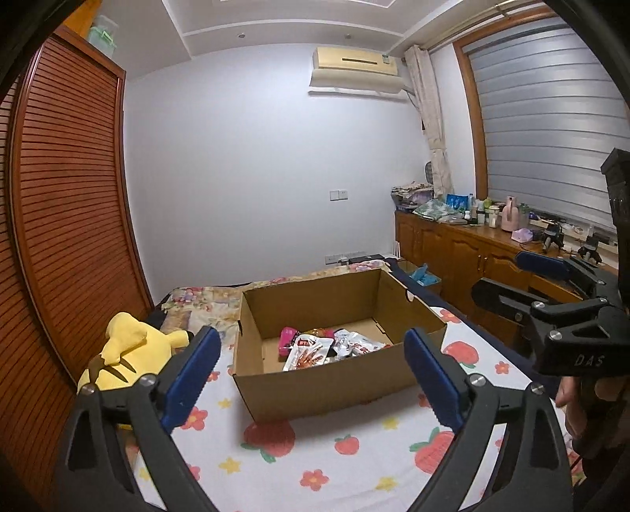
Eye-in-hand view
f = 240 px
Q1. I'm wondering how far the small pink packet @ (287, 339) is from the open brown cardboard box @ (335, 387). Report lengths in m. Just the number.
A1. 0.19

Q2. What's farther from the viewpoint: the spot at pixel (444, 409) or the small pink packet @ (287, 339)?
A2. small pink packet @ (287, 339)

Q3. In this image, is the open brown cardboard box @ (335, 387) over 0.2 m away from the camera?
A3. Yes.

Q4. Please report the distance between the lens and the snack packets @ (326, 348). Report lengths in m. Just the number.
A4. 0.42

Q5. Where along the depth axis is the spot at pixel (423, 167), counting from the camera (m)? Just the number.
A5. 2.20

